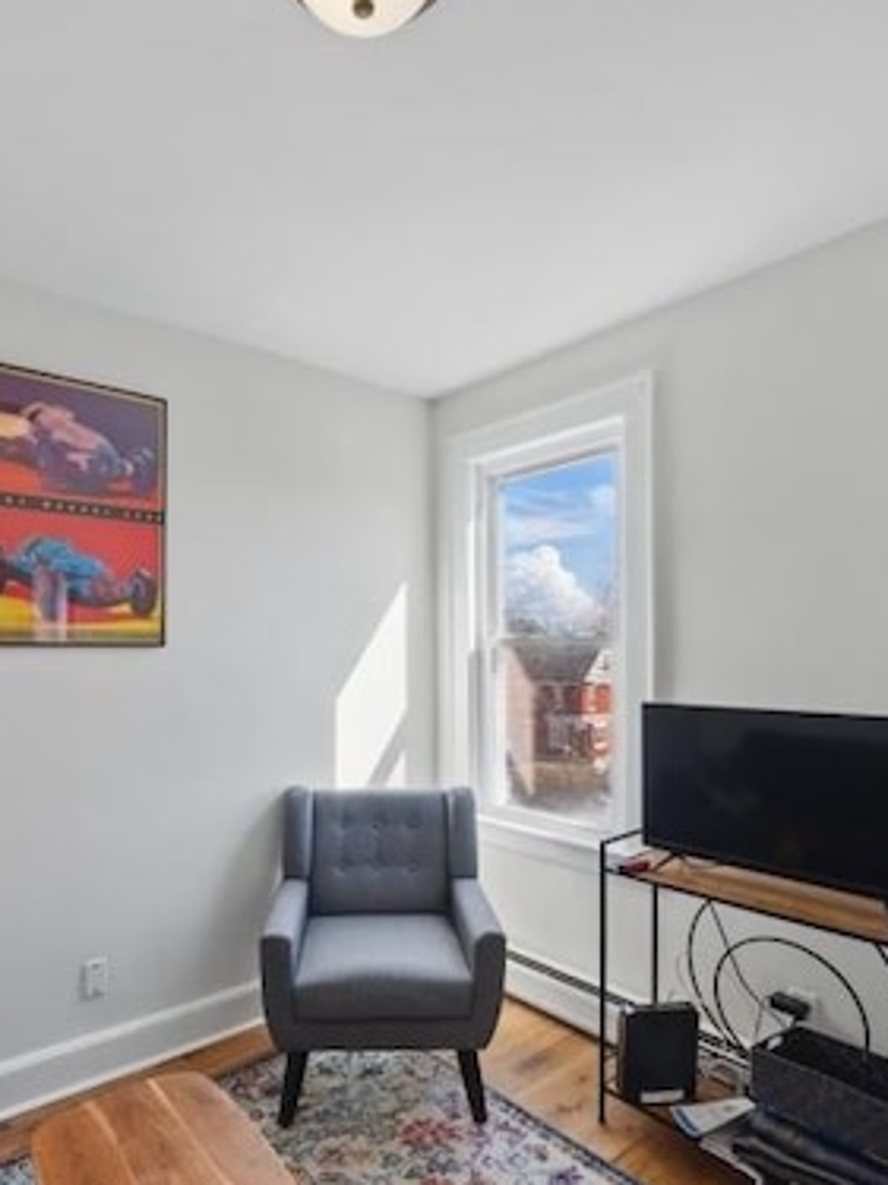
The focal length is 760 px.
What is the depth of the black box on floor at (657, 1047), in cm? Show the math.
Opposite edges: (658, 1003), (658, 1104)
Physical size ≈ 29.0 cm
Size in pixels = 1104 - 1003 = 101 px
Depth = focal length · physical size / size in pixels = 760 · 29.0 / 101 = 218.2 cm
